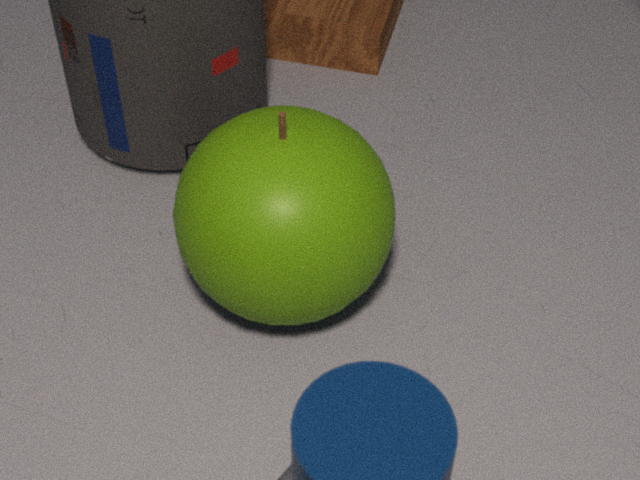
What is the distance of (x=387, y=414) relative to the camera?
0.181m

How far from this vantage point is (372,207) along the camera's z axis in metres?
0.334

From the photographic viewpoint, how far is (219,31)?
38.2cm

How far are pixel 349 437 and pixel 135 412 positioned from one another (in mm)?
182

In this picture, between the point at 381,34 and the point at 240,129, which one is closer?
the point at 240,129

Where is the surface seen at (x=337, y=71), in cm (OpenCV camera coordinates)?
(0.8, -8.1, 47.7)

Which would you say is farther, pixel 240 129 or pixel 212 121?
pixel 212 121

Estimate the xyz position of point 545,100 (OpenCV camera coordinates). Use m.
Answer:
(0.105, -0.065, 0.463)

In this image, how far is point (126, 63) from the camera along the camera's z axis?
0.381m

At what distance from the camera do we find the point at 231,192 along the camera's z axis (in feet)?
1.062

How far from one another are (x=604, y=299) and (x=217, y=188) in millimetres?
157

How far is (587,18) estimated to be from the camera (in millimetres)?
509

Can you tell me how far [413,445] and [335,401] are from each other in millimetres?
17

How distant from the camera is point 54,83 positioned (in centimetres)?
47.0

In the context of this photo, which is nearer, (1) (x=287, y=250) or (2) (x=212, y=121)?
(1) (x=287, y=250)

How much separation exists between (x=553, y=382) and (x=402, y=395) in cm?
18.4

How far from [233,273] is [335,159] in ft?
0.166

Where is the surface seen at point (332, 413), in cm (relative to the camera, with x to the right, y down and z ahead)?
(0.2, 3.1, 18.1)

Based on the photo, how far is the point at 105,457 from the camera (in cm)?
33.2

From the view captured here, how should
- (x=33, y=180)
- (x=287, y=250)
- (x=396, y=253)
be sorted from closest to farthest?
1. (x=287, y=250)
2. (x=396, y=253)
3. (x=33, y=180)

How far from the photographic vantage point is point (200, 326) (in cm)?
37.0

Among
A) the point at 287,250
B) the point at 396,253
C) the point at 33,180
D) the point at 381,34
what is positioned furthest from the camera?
the point at 381,34

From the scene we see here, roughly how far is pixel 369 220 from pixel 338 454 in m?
0.164
